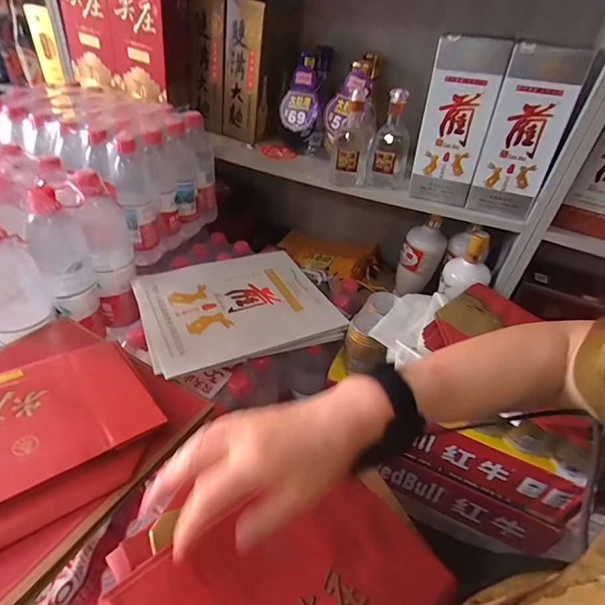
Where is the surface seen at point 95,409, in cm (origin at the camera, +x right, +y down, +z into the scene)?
(-23.4, 12.1, 46.4)

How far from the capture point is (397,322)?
626 mm

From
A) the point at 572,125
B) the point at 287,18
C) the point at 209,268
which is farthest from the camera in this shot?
the point at 287,18

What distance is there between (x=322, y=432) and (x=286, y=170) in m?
0.636

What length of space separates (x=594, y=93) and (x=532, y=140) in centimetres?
9.4

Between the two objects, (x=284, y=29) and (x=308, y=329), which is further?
(x=284, y=29)

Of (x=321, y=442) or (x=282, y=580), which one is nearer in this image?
(x=321, y=442)

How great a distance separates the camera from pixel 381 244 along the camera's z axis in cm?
114.4

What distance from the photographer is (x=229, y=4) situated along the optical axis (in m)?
0.763

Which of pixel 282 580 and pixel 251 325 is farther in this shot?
pixel 251 325

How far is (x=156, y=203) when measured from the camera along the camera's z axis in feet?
2.410

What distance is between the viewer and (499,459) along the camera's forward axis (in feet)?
1.936

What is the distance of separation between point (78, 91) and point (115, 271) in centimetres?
45.4

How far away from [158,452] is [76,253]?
34.0cm

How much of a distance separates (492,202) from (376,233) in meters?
0.447

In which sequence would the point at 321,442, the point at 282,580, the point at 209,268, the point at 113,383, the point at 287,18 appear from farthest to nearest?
the point at 287,18 → the point at 209,268 → the point at 113,383 → the point at 282,580 → the point at 321,442

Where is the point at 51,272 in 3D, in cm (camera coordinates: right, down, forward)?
(-36.8, -4.4, 60.2)

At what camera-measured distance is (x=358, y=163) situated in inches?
29.70

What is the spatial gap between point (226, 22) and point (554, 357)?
2.653ft

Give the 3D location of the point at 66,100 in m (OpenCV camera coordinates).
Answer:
(-0.499, -0.428, 0.870)

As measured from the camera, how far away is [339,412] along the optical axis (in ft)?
1.034

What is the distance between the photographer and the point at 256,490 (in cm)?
28.1

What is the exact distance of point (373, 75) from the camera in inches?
33.85
